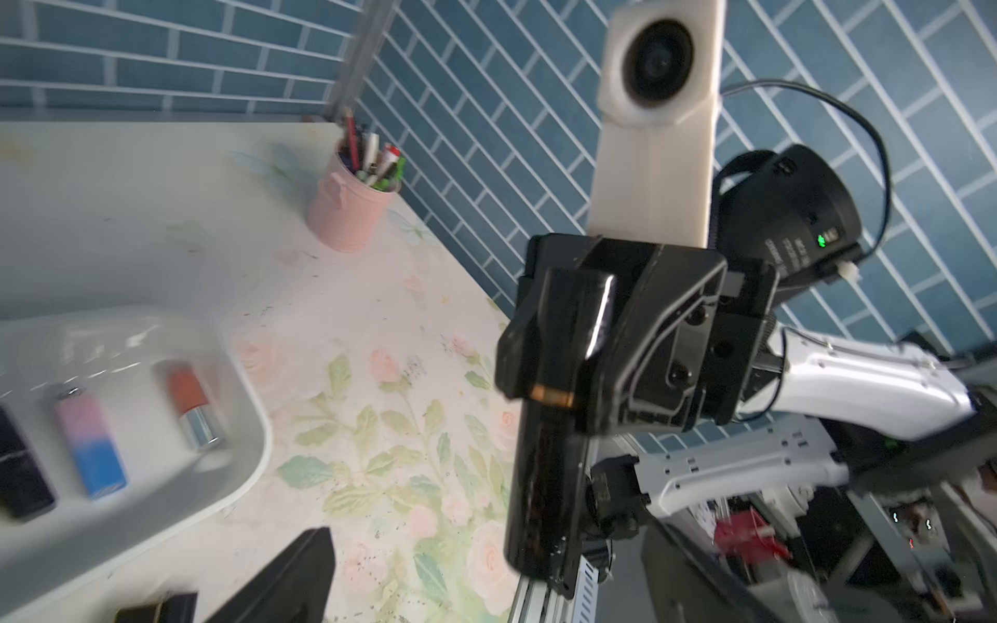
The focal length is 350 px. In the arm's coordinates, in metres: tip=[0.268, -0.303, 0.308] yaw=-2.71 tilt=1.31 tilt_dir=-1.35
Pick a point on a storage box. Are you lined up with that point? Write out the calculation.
Storage box: at (258, 432)
Spot straight below the gripper: (487, 531)
Error right in the image ≈ -0.051 m
Error up in the image ≈ 0.112 m
Image right, in the arm's axes = (cos(yaw), sin(yaw)) = (cos(-2.71), sin(-2.71)) = (-0.908, -0.418)
Image up, in the arm's axes = (-sin(yaw), cos(yaw)) = (0.418, -0.908)
Move = error right · image right + error up · image up = -0.051 · (-0.908, -0.418) + 0.112 · (0.418, -0.908) = (0.093, -0.080) m
Goal = tip + move = (0.268, -0.303) + (0.093, -0.080) = (0.361, -0.383) m
Distance to move = √(0.093² + (-0.080)²) = 0.123 m
Lined up (within 0.02 m)? 0.123 ≥ 0.02, so no
